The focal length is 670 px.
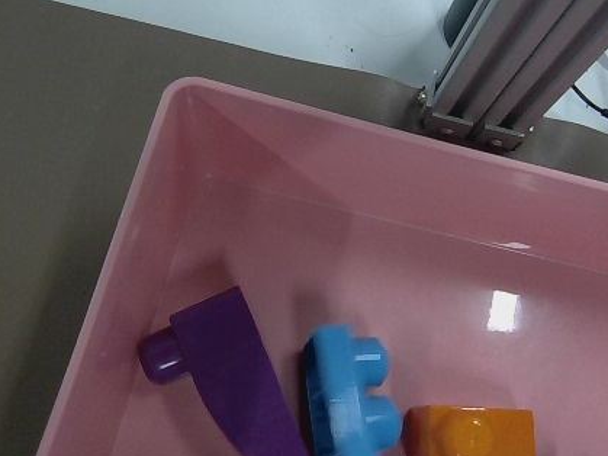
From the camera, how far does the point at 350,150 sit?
33.3 cm

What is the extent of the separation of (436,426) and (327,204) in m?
0.138

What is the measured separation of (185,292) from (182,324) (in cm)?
3.9

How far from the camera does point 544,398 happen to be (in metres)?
0.378

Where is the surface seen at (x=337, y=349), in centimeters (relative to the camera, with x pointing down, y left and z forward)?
(5.8, -1.6, 32.9)

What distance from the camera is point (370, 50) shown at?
1.820ft

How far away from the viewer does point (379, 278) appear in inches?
15.34

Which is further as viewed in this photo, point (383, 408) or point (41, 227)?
point (41, 227)

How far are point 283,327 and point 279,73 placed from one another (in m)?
0.160

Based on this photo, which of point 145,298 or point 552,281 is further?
point 552,281

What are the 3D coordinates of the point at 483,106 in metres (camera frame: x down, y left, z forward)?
(-0.070, -0.104, 0.378)

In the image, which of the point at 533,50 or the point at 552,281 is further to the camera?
the point at 552,281

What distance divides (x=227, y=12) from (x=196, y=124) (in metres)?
0.251

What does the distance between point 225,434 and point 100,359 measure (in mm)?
75

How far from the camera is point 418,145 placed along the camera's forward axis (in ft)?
1.032

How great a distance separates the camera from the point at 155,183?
1.018ft

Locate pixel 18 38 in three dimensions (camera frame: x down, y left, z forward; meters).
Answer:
(-0.115, 0.172, 0.417)

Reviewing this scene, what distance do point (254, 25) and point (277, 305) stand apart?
0.273m

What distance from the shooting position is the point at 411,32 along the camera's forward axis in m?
0.564

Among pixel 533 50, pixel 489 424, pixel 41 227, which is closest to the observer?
pixel 533 50

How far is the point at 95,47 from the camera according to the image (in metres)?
0.420

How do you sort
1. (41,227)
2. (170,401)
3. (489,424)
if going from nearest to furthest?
(489,424) → (170,401) → (41,227)

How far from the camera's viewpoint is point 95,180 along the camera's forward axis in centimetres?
39.6
